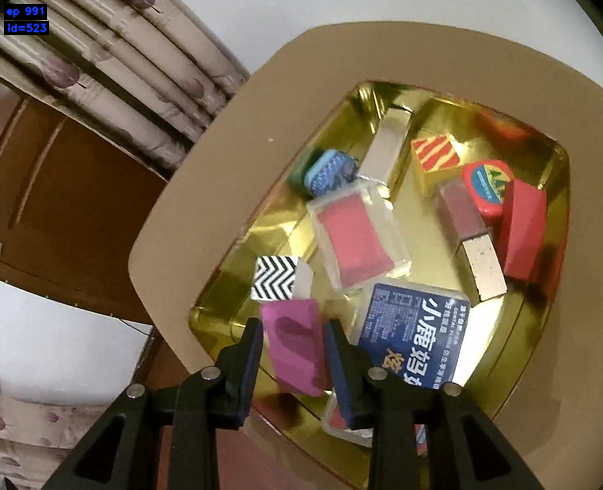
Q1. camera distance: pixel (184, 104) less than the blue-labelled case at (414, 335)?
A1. No

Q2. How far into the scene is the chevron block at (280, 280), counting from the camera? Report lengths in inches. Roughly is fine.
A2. 6 inches

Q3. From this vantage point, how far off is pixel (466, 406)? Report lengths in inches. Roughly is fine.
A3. 2 inches

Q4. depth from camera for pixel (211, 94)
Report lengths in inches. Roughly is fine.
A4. 23 inches

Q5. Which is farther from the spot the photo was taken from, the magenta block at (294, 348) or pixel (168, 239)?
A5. Pixel (168, 239)

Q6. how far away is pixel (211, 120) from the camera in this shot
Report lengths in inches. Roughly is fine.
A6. 26 inches

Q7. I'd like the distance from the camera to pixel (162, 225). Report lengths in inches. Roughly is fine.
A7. 12 inches

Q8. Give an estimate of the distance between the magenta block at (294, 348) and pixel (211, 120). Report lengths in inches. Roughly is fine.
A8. 29 inches

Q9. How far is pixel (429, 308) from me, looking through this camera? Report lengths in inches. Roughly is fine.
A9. 5 inches

